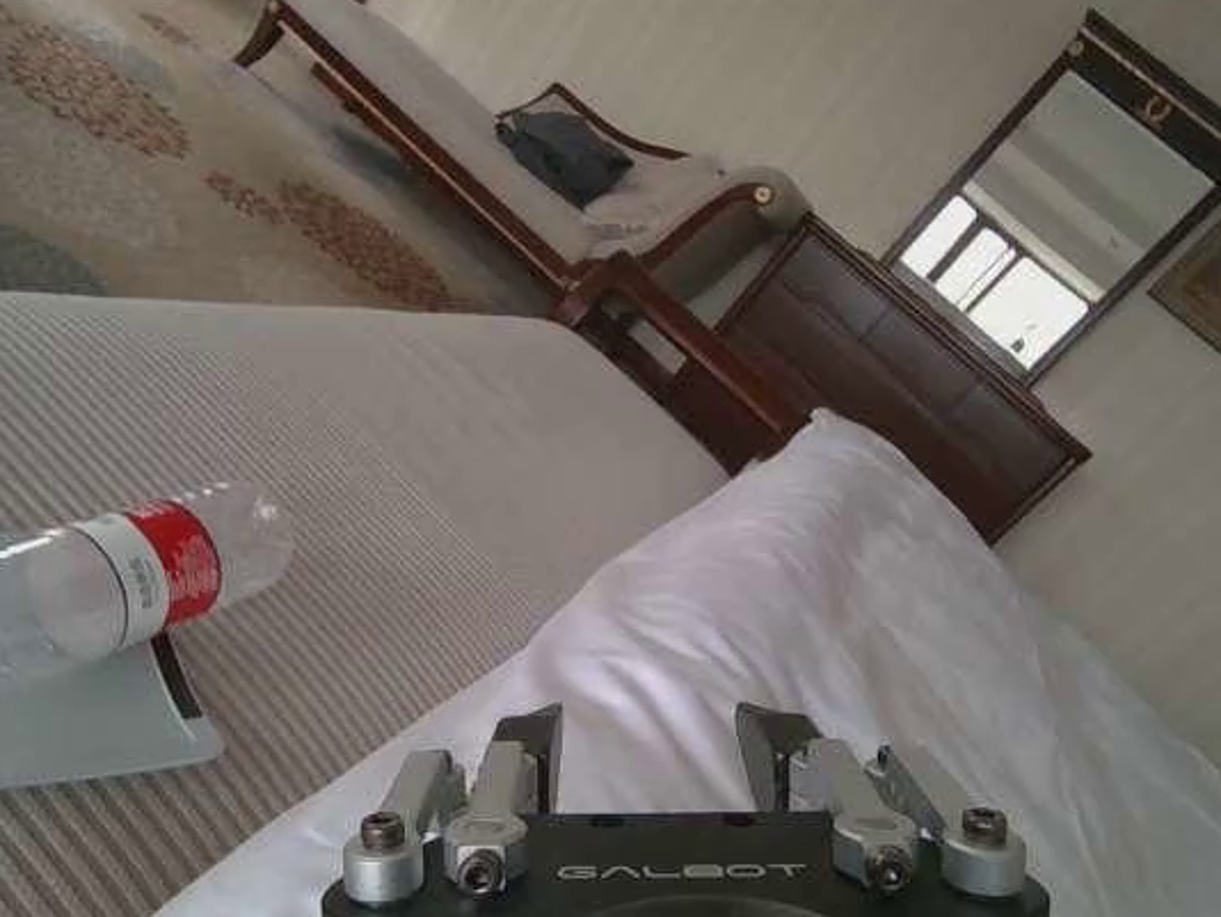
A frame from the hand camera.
Q: The black fabric at pixel <552, 145> — how long is it? Reply in plain English.
A: The real-world length of the black fabric at pixel <552, 145> comes to approximately 42 cm.
Q: What's the camera depth reading for the dark dresser at pixel <826, 323>? Reply in plain English.
A: In camera coordinates, the dark dresser at pixel <826, 323> has a depth of 290 cm.
Q: From this vantage point, how far off is the black fabric at pixel <552, 145>? Reply in plain English.
A: Measured from the camera, the black fabric at pixel <552, 145> is 298 cm away.
